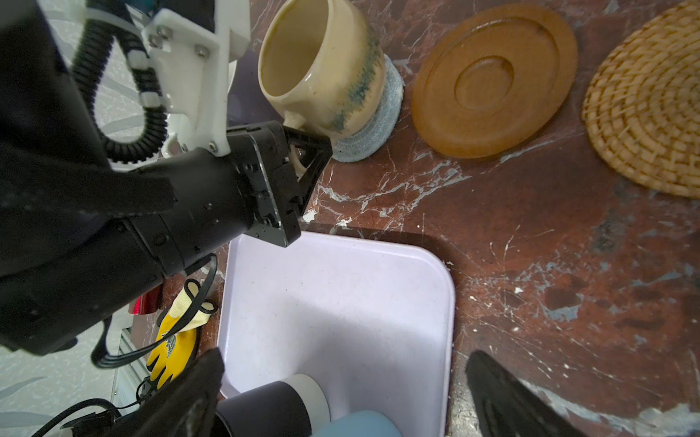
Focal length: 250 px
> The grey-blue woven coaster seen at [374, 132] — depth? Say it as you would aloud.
ten inches
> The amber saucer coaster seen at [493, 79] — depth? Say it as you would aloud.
seven inches
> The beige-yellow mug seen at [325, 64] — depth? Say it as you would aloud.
seven inches
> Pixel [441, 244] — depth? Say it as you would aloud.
eight inches
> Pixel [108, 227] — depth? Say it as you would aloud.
four inches
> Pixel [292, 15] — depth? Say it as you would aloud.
eight inches
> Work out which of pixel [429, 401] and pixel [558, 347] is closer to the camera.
pixel [558, 347]
